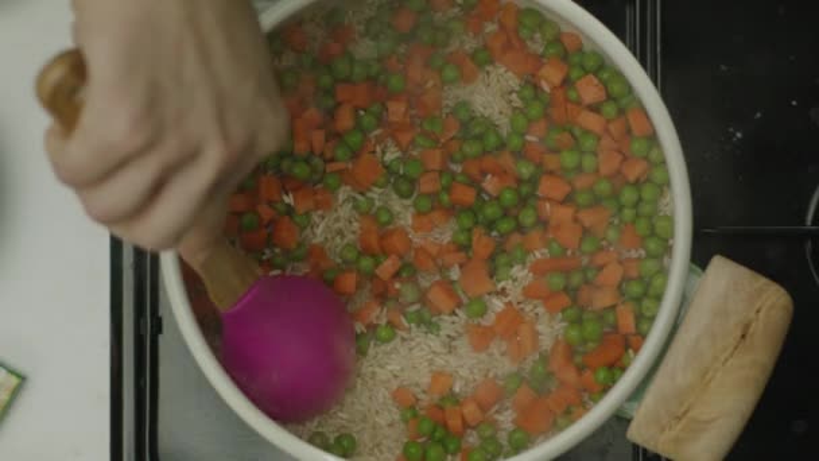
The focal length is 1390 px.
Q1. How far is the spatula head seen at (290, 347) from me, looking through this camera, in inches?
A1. Close to 25.0 in.

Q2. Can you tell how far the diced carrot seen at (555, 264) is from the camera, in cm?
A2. 67.5 cm from the camera.

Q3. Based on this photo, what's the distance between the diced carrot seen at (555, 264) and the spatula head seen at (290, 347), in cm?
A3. I get 13.7 cm.

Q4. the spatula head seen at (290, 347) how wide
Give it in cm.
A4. Maybe 6.2 cm.

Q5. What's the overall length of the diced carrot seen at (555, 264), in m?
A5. Somewhere around 0.026 m.

